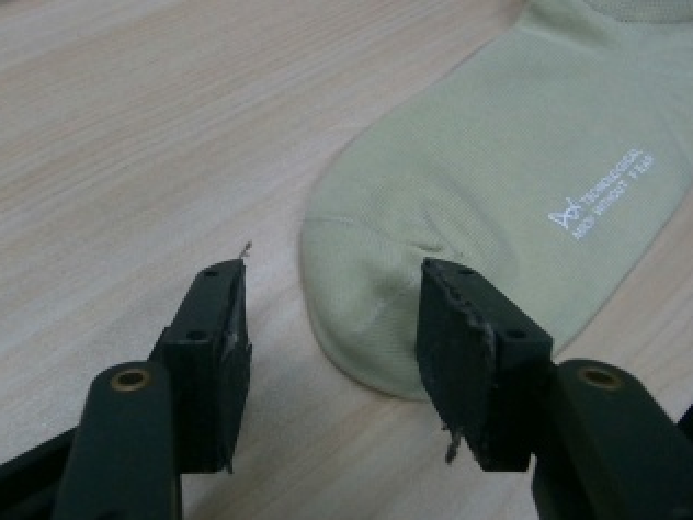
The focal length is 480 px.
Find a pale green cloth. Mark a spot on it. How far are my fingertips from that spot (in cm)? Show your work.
Where the fingertips would meet: at (336, 295), depth ≈ 11.4 cm
Pale green cloth: at (520, 176), depth ≈ 14.3 cm
Forward = object depth - fingertip depth = 14.3 - 11.4 = 2.9 cm
Right of the fingertips ≈ 5.8 cm
Down from the fingertips ≈ -3.4 cm
Total distance = sqrt(forward^2 + right^2 + down^2) = sqrt(2.9^2 + 5.8^2 + (-3.4)^2) = 7.3 cm
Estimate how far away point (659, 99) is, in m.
0.16
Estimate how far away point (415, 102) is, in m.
0.15
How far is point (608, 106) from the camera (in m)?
0.16
